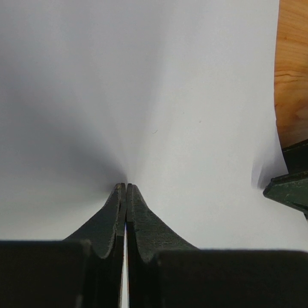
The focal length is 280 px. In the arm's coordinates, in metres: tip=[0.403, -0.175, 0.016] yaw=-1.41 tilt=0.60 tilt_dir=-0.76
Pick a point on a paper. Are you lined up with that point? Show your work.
Paper: pixel (130, 131)
Spot straight below the gripper: (122, 188)
Gap right in the picture ≈ 0.004 m
Gap up in the picture ≈ 0.033 m
Picture right, in the arm's axes = (cos(yaw), sin(yaw)) = (cos(-1.41), sin(-1.41)) = (0.160, -0.987)
Picture up, in the arm's axes = (-sin(yaw), cos(yaw)) = (0.987, 0.160)
Move = gap right × picture right + gap up × picture up = 0.004 × (0.160, -0.987) + 0.033 × (0.987, 0.160) = (0.033, 0.001) m
Target = tip + move = (0.403, -0.175) + (0.033, 0.001) = (0.436, -0.174) m
Distance to move = √(0.033² + 0.001²) = 0.033 m
Lined up (within 0.02 m)? 0.033 ≥ 0.02, so no
